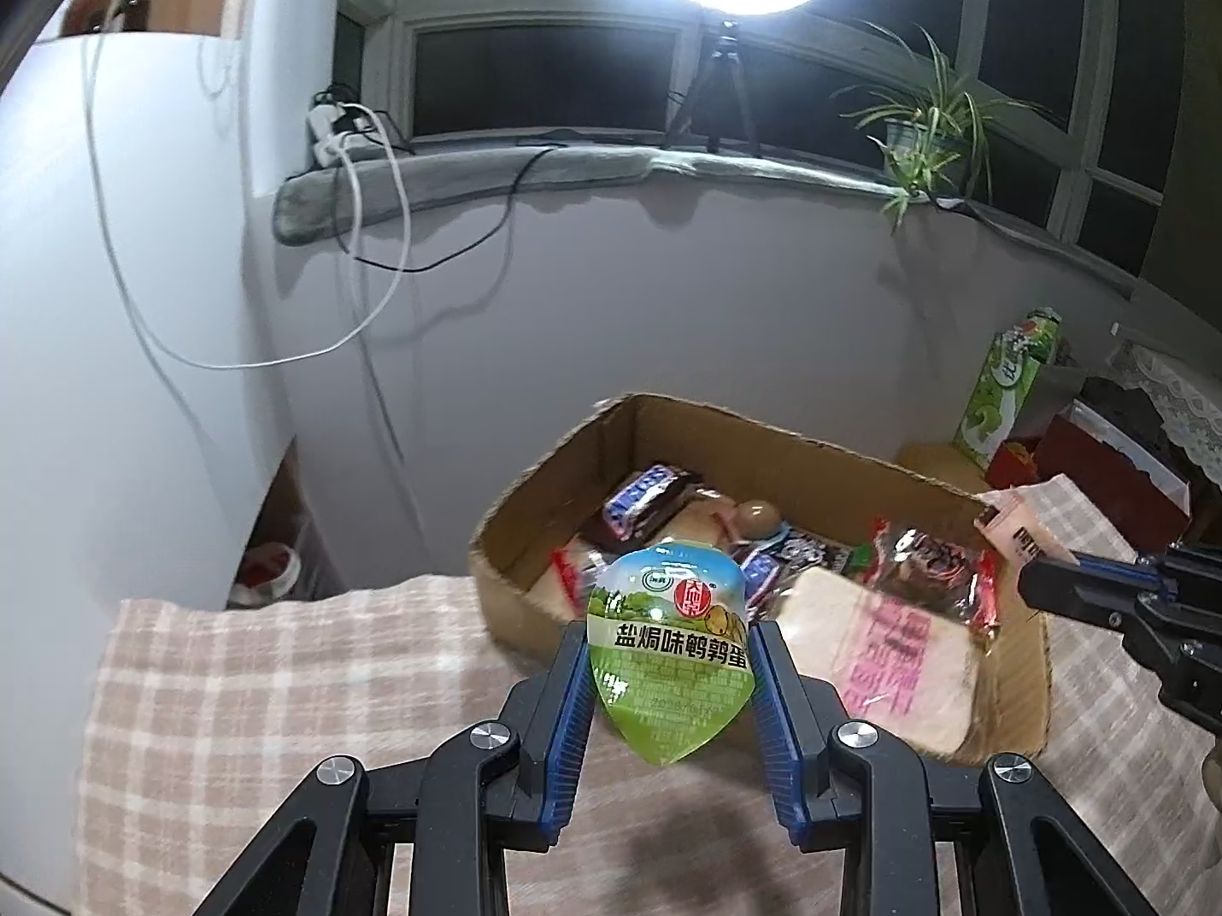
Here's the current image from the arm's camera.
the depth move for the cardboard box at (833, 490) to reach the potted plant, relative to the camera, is farther
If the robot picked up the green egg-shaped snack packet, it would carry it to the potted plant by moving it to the right in the frame.
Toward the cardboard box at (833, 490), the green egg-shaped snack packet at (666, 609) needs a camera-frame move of 10 centimeters right, 3 centimeters up and 20 centimeters forward.
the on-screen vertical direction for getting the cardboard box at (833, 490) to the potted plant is up
